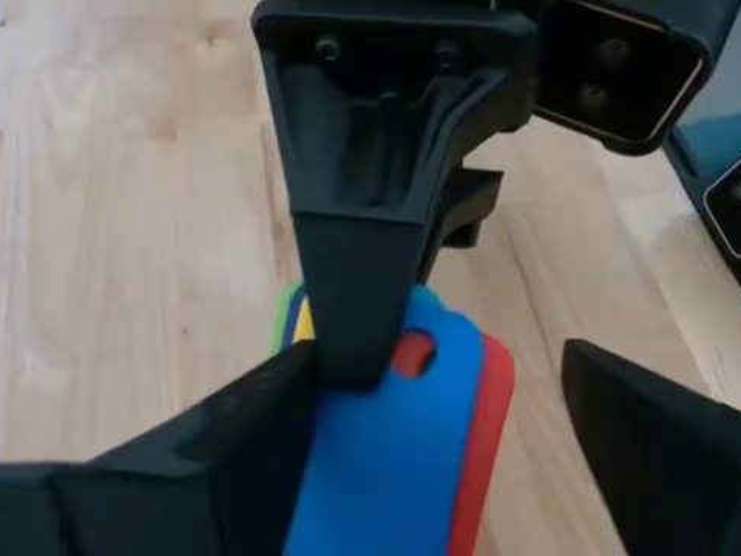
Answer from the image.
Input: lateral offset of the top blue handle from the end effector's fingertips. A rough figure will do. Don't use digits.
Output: Left: six millimetres
